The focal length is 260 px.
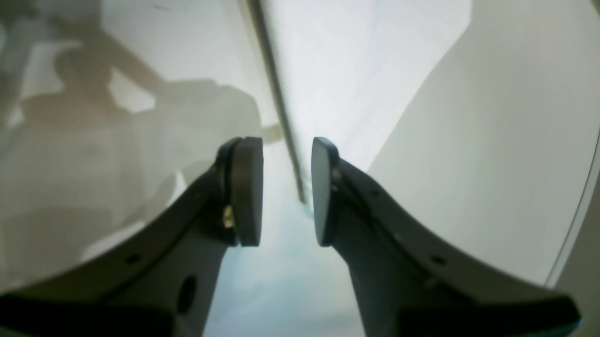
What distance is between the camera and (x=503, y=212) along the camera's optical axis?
0.945 feet

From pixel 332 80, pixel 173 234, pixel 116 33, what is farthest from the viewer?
pixel 332 80

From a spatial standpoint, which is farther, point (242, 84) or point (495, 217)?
point (495, 217)

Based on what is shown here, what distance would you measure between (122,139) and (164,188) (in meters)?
0.04

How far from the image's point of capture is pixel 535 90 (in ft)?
0.81

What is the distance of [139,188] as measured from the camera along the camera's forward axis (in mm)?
150

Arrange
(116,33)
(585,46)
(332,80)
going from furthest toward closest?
1. (585,46)
2. (332,80)
3. (116,33)

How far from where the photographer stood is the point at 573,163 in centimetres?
31.6

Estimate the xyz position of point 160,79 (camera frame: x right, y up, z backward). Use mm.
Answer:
(-76, 49, -139)

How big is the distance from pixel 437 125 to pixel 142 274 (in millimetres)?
227

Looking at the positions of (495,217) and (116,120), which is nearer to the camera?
(116,120)

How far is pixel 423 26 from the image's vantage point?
0.605ft

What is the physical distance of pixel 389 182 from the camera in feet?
0.70

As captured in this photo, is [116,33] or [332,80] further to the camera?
[332,80]

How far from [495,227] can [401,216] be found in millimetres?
298

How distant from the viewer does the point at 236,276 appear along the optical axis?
18.5 cm

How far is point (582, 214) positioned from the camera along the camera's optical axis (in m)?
0.37

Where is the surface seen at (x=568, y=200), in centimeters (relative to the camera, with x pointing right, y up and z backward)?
(36.4, -4.2, -34.3)

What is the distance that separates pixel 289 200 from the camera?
187 millimetres

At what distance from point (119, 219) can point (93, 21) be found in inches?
4.15

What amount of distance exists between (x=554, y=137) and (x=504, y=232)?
0.12m

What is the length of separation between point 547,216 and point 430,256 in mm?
407

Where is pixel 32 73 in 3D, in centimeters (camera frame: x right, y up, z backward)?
(-12.7, 4.5, -12.0)
